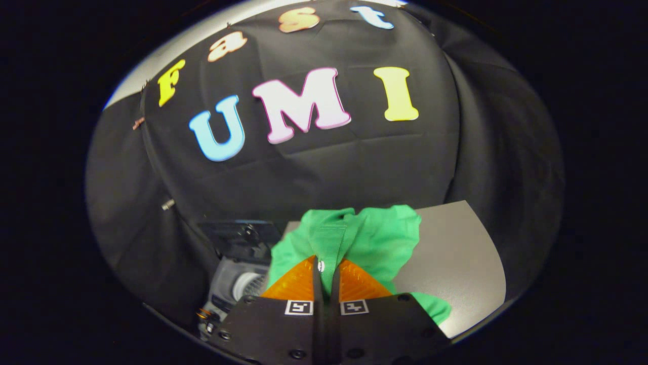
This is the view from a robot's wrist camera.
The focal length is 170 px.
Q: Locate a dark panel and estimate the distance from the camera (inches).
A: <243, 238>, 17.3 inches
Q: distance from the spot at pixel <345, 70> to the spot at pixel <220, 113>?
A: about 23.5 inches
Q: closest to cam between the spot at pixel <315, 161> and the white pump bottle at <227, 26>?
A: white pump bottle not found
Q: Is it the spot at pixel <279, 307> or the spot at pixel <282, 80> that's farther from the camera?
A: the spot at pixel <282, 80>
